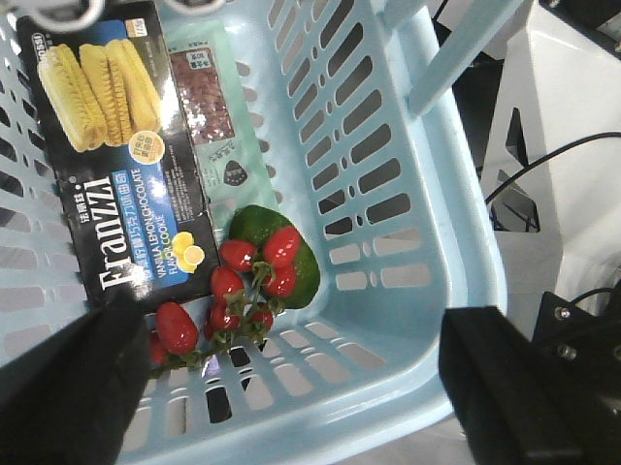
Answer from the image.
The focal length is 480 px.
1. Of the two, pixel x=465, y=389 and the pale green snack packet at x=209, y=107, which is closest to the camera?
Pixel x=465, y=389.
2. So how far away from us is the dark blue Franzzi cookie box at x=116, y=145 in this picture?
32.1 centimeters.
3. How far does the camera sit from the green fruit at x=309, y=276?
35.5 centimeters.
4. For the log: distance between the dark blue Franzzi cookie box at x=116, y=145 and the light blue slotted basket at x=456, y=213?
22.2 centimeters.
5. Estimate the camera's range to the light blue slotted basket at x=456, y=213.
22.2 centimeters.
